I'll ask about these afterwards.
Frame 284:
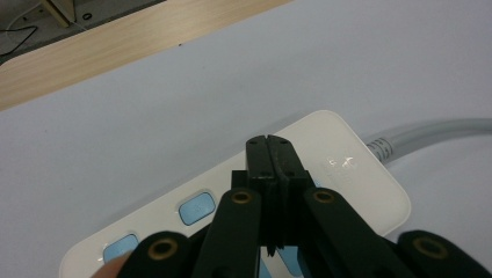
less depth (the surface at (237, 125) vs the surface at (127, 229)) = the surface at (127, 229)
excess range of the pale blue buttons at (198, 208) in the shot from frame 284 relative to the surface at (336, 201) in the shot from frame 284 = 5.8 centimeters
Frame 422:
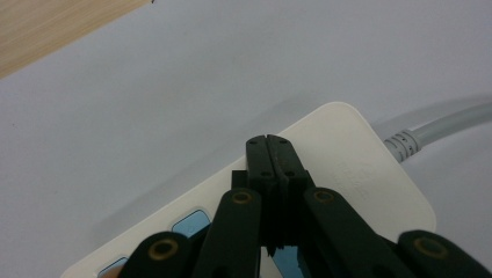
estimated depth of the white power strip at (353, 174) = 10.8 centimeters
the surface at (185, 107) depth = 15.7 centimeters
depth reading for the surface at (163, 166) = 15.2 centimeters
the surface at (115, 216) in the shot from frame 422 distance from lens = 15.0 centimeters
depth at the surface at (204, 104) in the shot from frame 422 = 15.6 centimeters
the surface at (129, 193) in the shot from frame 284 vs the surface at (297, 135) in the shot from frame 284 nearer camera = the surface at (297, 135) in the shot from frame 284
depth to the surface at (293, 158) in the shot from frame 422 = 8.6 centimeters
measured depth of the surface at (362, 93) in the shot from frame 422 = 14.3 centimeters
